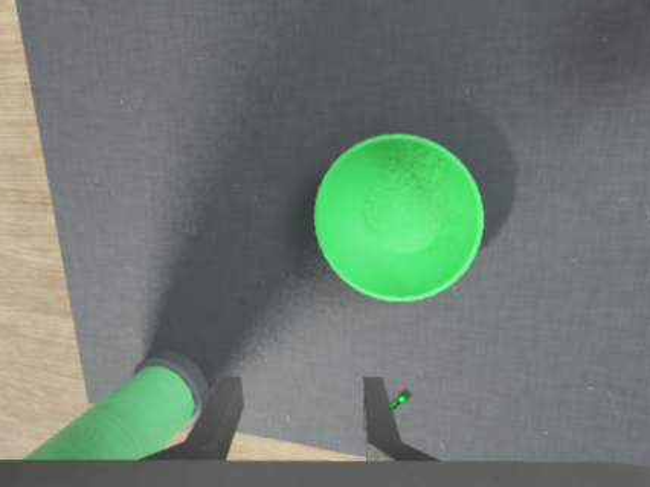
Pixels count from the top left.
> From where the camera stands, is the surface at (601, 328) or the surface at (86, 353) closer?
surface at (601, 328)
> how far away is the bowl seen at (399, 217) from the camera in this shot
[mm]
371
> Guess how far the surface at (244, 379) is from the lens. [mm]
466
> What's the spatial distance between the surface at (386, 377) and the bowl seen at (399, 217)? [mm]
156
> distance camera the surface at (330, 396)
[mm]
439
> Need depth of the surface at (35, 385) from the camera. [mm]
1840
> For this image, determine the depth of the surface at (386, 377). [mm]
415
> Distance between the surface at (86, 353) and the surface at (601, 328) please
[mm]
538
